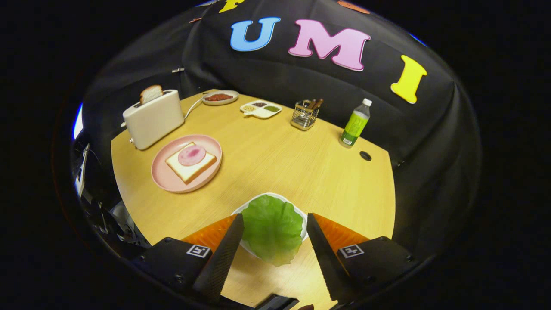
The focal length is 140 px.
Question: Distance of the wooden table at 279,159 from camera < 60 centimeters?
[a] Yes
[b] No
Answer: [a] Yes

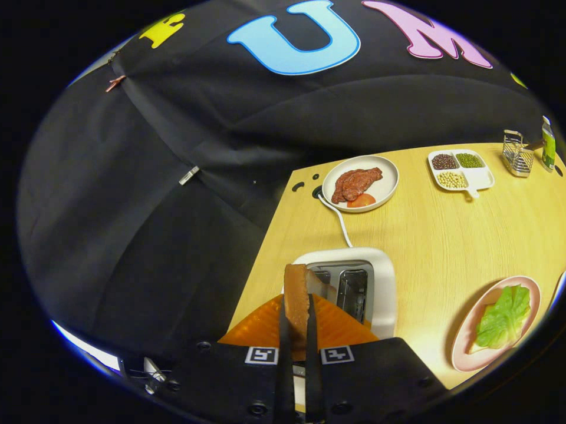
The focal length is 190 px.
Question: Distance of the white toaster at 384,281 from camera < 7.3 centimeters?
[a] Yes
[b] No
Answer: [b] No

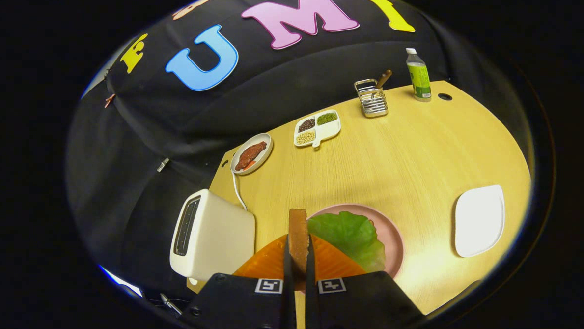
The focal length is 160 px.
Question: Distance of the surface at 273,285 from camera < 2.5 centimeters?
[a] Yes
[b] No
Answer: [b] No

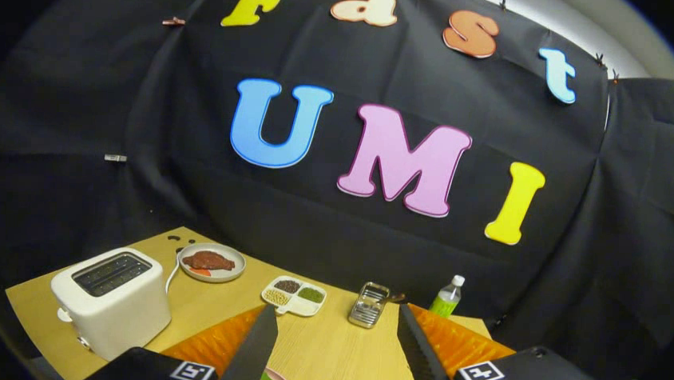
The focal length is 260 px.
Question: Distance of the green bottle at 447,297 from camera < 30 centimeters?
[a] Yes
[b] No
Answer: [b] No

